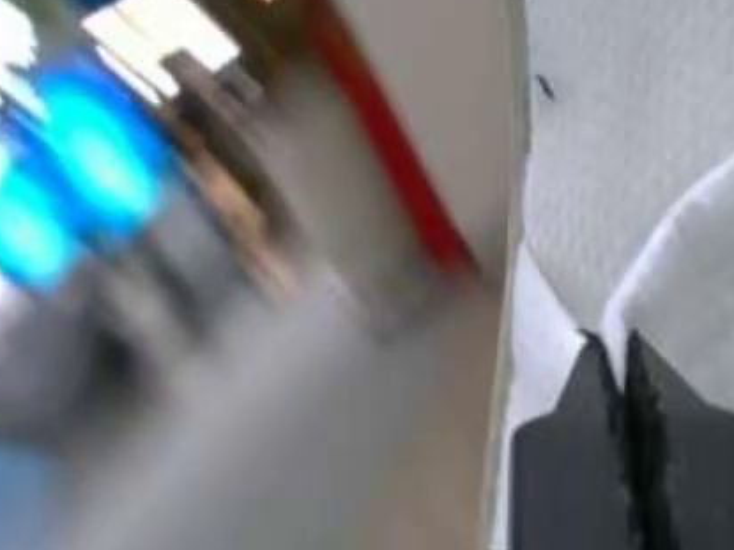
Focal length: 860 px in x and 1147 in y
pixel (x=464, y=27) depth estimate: 1.67 metres
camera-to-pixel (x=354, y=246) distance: 2.15 metres
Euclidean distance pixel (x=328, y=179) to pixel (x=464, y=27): 0.55 metres
